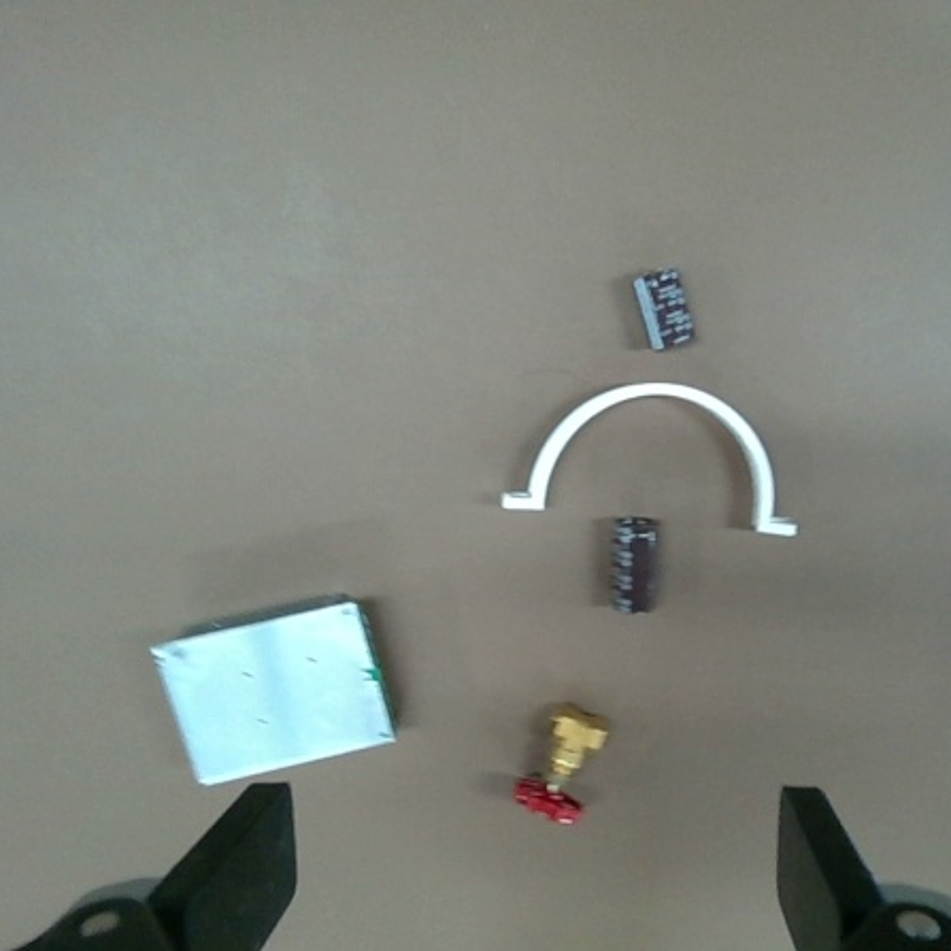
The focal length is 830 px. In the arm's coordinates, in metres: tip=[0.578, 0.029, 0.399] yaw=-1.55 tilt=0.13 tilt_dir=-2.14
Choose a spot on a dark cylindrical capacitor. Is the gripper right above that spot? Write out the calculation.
Dark cylindrical capacitor: at (635, 532)
Going straight down, the gripper lands at: (509, 518)
Error right in the image ≈ 0.083 m
Error up in the image ≈ -0.009 m
Image right, in the arm's axes = (cos(yaw), sin(yaw)) = (cos(-1.55), sin(-1.55)) = (0.021, -1.000)
Image up, in the arm's axes = (-sin(yaw), cos(yaw)) = (1.000, 0.021)
Move = error right · image right + error up · image up = 0.083 · (0.021, -1.000) + (-0.009) · (1.000, 0.021) = (-0.007, -0.083) m
Goal = tip + move = (0.578, 0.029) + (-0.007, -0.083) = (0.571, -0.054) m
Distance to move = √((-0.007)² + (-0.083)²) = 0.083 m
Lined up (within 0.02 m)? 0.083 ≥ 0.02, so no
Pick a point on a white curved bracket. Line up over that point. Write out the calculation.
White curved bracket: at (530, 498)
Going straight down, the gripper lands at: (509, 518)
Error right in the image ≈ 0.014 m
Error up in the image ≈ 0.017 m
Image right, in the arm's axes = (cos(yaw), sin(yaw)) = (cos(-1.55), sin(-1.55)) = (0.021, -1.000)
Image up, in the arm's axes = (-sin(yaw), cos(yaw)) = (1.000, 0.021)
Move = error right · image right + error up · image up = 0.014 · (0.021, -1.000) + 0.017 · (1.000, 0.021) = (0.017, -0.014) m
Goal = tip + move = (0.578, 0.029) + (0.017, -0.014) = (0.595, 0.015) m
Distance to move = √(0.017² + (-0.014)²) = 0.022 m
Already lined up (within 0.02 m)? 0.022 ≥ 0.02, so no
